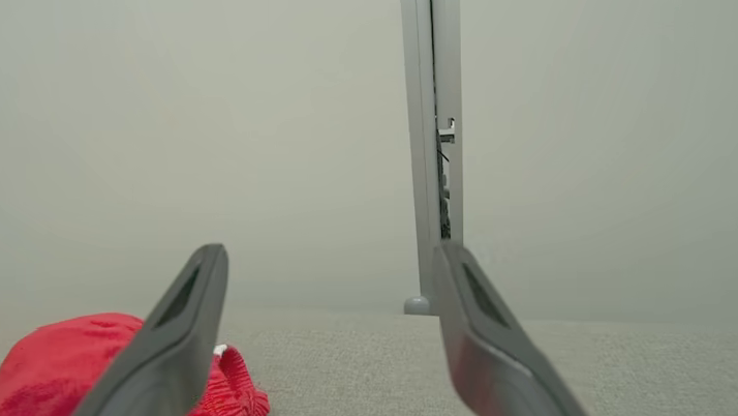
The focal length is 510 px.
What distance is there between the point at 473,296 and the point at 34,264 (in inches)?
39.30

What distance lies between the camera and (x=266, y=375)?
1.271 feet

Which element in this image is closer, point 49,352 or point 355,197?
point 49,352

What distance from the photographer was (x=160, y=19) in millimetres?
695

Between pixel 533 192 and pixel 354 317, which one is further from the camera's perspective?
pixel 533 192

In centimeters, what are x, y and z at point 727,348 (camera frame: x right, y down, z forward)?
(27.3, 10.7, 40.6)

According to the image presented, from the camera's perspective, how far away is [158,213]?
2.596 ft

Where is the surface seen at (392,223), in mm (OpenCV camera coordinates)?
(32, 22, 737)

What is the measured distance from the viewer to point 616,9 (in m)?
0.61

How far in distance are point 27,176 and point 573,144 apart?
84.7cm

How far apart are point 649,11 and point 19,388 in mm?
687

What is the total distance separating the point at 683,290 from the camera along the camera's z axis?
2.291ft

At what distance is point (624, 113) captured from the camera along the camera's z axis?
0.65 m

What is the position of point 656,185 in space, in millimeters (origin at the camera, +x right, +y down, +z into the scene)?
(357, -27, 664)

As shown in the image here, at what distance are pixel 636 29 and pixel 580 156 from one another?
0.16 metres

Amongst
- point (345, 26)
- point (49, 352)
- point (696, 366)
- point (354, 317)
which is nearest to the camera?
point (49, 352)

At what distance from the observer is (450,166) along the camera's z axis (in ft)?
2.32

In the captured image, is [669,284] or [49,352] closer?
[49,352]

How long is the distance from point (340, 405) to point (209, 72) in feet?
1.74

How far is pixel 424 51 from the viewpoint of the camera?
0.67m

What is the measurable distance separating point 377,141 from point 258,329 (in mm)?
333

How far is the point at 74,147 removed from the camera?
77.9cm

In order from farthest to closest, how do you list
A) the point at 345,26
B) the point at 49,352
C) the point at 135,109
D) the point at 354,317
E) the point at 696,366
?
the point at 135,109, the point at 345,26, the point at 354,317, the point at 696,366, the point at 49,352
